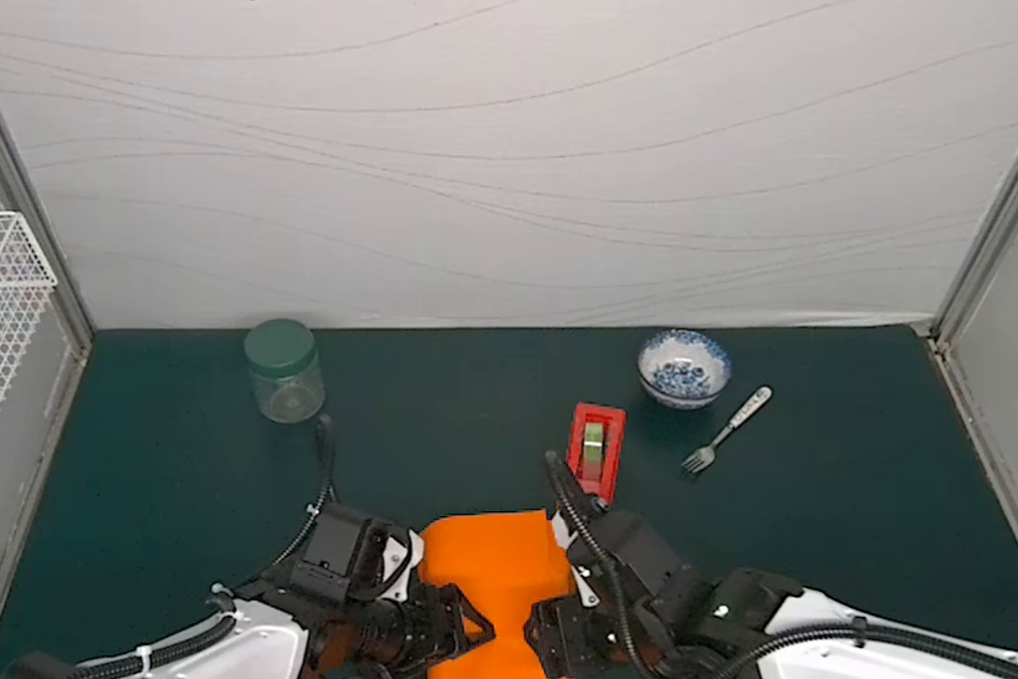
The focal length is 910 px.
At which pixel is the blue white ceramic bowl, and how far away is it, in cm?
(684, 368), 118.2 cm
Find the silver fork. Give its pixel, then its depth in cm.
(702, 459), 111.5 cm
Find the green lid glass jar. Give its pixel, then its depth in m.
(282, 360), 1.074 m
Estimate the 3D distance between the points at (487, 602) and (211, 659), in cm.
38.2
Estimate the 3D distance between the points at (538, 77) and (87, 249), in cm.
61.6
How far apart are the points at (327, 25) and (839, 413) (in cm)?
76.9
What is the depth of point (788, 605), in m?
0.598
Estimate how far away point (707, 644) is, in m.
0.610
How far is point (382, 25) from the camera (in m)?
0.944
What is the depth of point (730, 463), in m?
1.118
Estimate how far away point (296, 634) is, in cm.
63.5
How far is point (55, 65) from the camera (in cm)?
98.1
